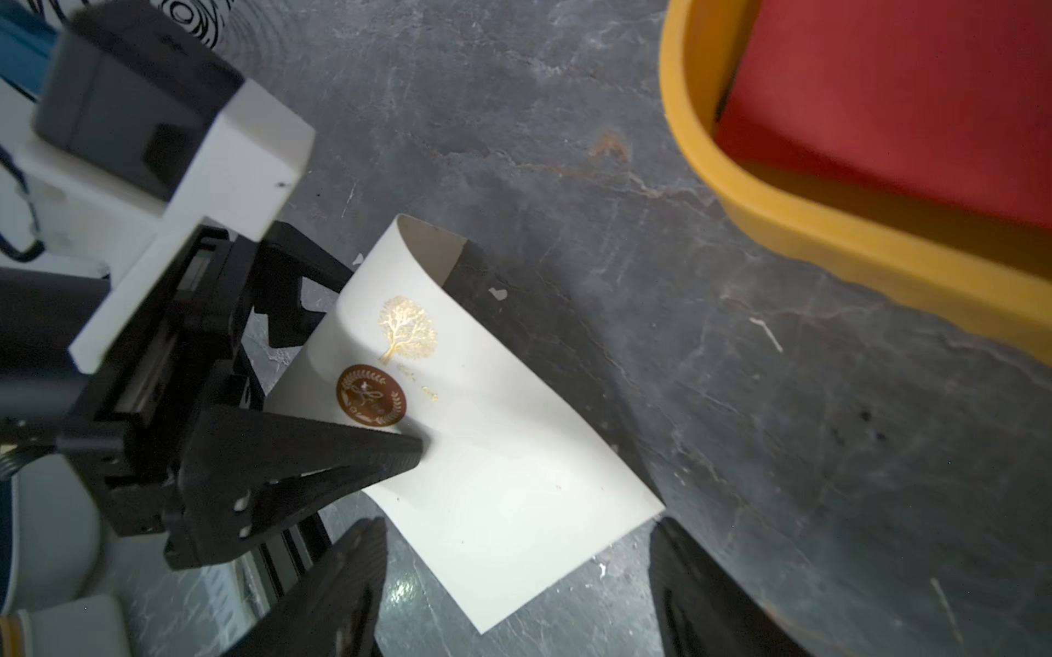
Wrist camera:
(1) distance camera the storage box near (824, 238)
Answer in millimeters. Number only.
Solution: 76
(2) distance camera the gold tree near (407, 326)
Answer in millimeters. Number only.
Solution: 146
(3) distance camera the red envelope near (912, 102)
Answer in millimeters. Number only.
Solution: 97
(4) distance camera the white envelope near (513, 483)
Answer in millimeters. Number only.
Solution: 155
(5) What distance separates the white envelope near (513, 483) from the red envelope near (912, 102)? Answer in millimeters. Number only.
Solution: 168
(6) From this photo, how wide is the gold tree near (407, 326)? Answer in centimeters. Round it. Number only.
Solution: 2
